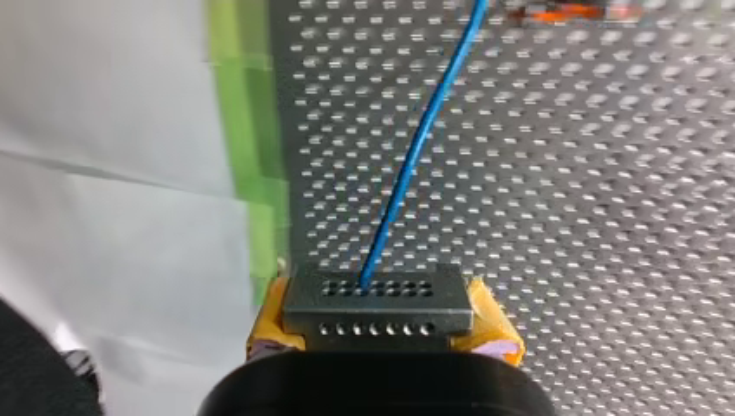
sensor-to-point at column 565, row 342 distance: 17.8 in.
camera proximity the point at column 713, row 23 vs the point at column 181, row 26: The point at column 713, row 23.
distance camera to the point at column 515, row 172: 15.2 in.
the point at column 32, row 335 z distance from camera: 25.9 in.
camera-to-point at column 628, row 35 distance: 12.7 in.
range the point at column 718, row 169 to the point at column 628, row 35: 4.4 in.
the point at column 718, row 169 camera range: 13.7 in.
